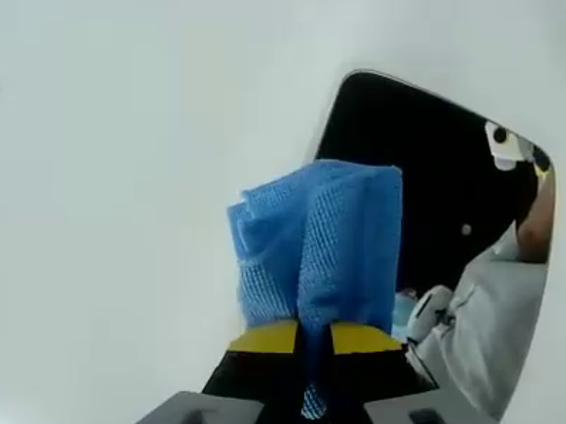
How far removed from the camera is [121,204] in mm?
153

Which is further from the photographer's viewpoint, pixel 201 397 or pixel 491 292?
pixel 491 292

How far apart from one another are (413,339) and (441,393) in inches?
3.23

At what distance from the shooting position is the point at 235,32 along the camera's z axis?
0.171 m

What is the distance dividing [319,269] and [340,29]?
0.155 metres

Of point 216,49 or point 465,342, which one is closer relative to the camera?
point 465,342

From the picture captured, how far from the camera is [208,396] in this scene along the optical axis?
6.7 centimetres

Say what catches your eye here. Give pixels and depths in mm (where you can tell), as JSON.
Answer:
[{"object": "mirror", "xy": [441, 168]}, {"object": "folded blue cleaning cloth", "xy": [316, 251], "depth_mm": 114}]

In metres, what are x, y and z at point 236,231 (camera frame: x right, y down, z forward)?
(-0.019, 0.008, 0.124)

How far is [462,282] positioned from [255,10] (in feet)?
0.707

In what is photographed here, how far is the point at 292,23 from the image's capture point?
0.171m

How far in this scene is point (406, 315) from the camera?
0.137 metres

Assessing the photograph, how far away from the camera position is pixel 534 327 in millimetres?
133

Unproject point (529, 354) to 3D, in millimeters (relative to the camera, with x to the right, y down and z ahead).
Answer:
(158, 97, 131)

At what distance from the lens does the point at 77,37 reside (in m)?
0.178

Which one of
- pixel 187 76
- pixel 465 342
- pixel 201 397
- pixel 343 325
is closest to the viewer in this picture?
pixel 201 397

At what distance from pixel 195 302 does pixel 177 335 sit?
2.2 centimetres

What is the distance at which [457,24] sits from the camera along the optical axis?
17.2 centimetres
